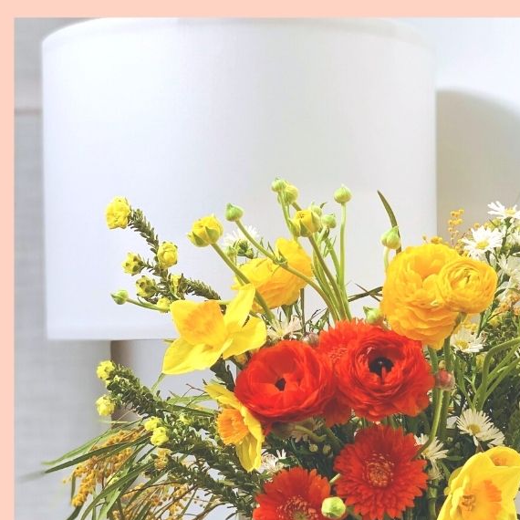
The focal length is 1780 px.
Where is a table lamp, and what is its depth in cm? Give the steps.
Position in the image: (218, 154)
Opposite edges: (48, 280), (410, 28)
Size in the image = √((410 - 48)² + (280 - 28)²) = 441 px
Real size ≈ 44.7 cm
Depth = focal length · real size / size in the image = 1780 · 44.7 / 441 = 180.4 cm
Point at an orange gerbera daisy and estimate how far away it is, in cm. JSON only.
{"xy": [299, 518], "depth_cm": 141.8}
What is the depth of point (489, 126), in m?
2.015
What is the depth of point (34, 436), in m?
2.574
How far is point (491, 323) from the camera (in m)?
1.478
